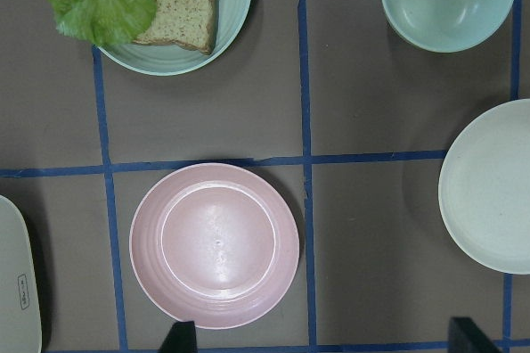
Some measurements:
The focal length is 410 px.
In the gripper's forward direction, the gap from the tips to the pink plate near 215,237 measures 34.6 cm.
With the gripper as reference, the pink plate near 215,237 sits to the left.
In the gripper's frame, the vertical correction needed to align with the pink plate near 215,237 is 5.0 cm down.
